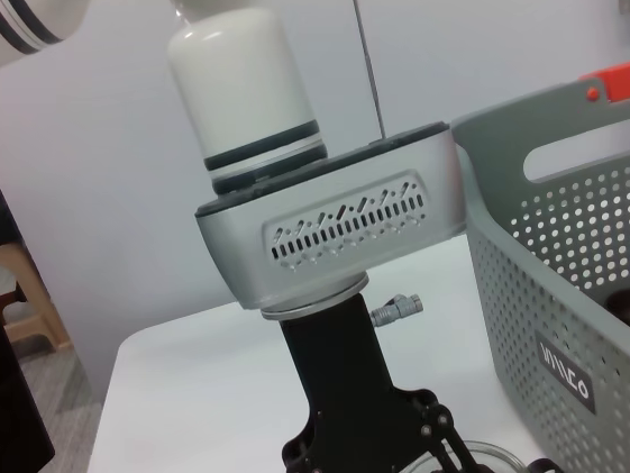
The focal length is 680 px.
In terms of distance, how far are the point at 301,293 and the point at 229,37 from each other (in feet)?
0.382

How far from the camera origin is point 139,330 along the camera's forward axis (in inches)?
29.75

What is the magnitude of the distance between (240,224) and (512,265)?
158 mm

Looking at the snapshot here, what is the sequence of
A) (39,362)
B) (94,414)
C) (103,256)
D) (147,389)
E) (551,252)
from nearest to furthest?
(551,252) → (147,389) → (103,256) → (94,414) → (39,362)

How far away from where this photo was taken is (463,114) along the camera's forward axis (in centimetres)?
71.2

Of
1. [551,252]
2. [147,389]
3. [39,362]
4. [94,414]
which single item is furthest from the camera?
[39,362]

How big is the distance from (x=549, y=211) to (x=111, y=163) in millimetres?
420

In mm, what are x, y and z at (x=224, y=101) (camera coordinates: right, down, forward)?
(-40, -60, 302)

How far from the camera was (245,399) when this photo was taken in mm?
556

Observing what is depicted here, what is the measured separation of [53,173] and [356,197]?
0.476 metres

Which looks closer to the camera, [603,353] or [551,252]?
[603,353]

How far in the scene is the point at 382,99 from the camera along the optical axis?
69.5 cm

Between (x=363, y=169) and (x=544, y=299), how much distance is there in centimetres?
11.6

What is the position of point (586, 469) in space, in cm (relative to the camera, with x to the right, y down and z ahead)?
(13.9, 11.9, 35.0)

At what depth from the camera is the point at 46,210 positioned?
2.272 ft

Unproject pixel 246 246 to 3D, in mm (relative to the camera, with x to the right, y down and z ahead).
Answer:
(-30, 4, 294)

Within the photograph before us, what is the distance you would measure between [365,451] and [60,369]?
2.214 metres

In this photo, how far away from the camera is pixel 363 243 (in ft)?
0.985

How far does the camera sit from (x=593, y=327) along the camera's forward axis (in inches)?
11.51

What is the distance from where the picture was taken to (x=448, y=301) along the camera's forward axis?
0.613 meters

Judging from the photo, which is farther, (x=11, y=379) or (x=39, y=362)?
(x=39, y=362)

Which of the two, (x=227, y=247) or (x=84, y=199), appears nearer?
(x=227, y=247)

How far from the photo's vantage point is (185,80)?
1.003 ft
